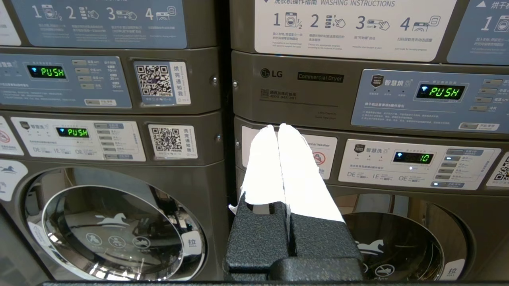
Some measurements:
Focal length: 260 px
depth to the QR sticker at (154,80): 20 inches
